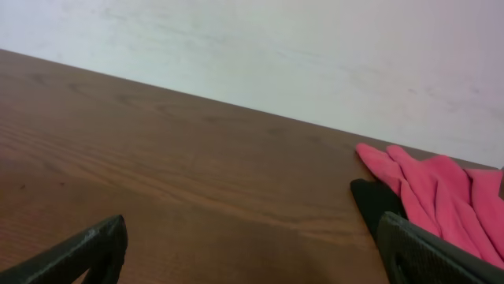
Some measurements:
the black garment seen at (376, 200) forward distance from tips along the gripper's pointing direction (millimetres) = 249
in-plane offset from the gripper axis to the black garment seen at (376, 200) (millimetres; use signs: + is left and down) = -195, 176
